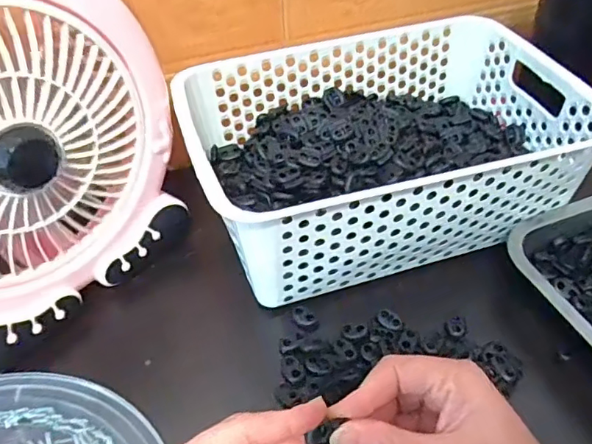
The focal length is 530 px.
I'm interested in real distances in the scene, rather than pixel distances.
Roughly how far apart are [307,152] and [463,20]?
226 mm

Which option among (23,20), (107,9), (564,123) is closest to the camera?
(23,20)

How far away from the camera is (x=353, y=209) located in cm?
35.0

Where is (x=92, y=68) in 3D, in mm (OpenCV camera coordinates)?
(-140, -106, 366)

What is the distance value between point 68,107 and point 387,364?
0.26 m

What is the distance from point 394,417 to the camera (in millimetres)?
285

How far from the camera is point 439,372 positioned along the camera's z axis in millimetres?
266

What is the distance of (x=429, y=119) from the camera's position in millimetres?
500

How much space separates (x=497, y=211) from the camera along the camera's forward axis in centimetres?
40.4

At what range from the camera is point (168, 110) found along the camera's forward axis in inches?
17.02

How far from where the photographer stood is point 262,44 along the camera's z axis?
0.52m

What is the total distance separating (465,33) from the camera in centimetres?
52.5

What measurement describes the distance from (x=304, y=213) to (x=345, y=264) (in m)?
0.07

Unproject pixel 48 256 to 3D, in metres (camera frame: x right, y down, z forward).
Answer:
(-0.179, 0.025, 0.389)

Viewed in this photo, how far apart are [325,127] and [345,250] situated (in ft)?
0.43

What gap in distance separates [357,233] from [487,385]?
0.14 m

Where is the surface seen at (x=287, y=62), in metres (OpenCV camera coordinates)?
(-0.008, -0.150, 0.497)

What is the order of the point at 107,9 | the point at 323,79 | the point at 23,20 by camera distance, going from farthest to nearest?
the point at 323,79 → the point at 107,9 → the point at 23,20

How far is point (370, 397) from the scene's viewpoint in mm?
264

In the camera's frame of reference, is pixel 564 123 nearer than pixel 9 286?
No

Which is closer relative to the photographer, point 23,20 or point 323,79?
point 23,20

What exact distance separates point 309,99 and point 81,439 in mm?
348
